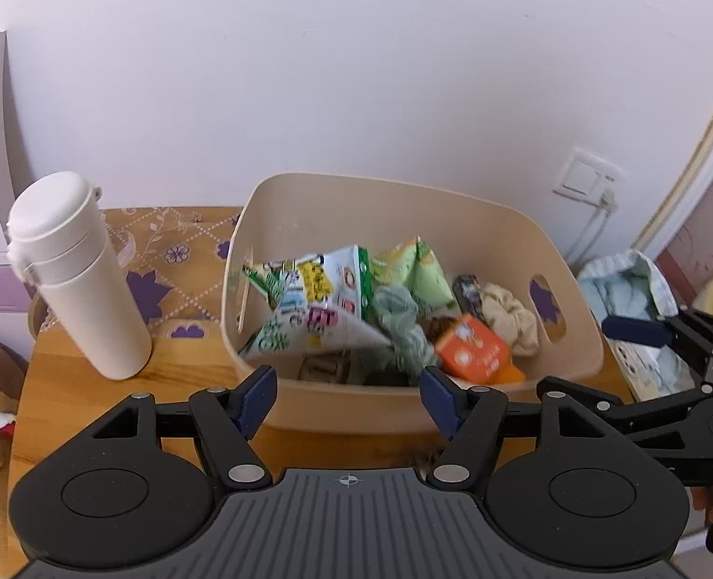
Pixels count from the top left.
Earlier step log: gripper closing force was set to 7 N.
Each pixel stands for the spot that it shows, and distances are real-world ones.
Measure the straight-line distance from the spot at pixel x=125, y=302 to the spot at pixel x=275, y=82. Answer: 26.8 cm
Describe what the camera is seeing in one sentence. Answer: A black gripper is in front of a beige bin of mixed packets and cloth-like items on a wooden surface, with a white flask to the left and a pale wall behind.
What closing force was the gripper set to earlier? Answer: The gripper closing force was set to 7 N.
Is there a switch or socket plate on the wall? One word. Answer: Yes
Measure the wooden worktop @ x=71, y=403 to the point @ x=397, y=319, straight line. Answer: 29.7 cm
